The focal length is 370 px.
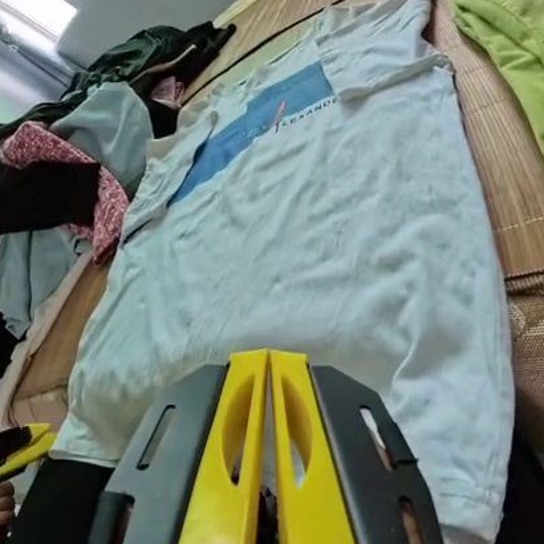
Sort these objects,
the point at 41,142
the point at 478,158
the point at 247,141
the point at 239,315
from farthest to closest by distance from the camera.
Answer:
1. the point at 41,142
2. the point at 247,141
3. the point at 239,315
4. the point at 478,158

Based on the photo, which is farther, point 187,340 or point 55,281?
point 55,281

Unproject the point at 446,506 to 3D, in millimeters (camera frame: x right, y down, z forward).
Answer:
(78, 97, 128)

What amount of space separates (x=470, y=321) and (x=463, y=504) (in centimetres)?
10.1

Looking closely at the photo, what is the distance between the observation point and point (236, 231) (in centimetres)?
41.4

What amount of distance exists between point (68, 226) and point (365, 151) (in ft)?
2.42

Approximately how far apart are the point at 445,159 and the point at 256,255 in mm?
189

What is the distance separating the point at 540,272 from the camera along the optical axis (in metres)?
0.19

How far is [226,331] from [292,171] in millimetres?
192

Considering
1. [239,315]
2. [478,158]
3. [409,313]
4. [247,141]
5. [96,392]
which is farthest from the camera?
[247,141]

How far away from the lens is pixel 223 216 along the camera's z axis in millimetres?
454

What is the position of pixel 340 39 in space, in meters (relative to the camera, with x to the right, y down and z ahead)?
(0.107, -0.383, 0.553)

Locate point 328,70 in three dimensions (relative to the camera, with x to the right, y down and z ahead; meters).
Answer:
(0.079, -0.291, 0.505)

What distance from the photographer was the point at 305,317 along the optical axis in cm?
27.7

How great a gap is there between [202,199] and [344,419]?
1.596 ft

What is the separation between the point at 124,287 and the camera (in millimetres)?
555

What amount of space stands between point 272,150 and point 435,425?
0.39 meters

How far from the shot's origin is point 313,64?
563mm

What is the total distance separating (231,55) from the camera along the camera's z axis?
92.3 centimetres

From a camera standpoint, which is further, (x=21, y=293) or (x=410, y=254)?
(x=21, y=293)

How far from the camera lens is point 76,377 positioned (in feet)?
1.63

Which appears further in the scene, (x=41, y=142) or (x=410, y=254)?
(x=41, y=142)

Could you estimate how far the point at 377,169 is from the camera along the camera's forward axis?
1.045 ft
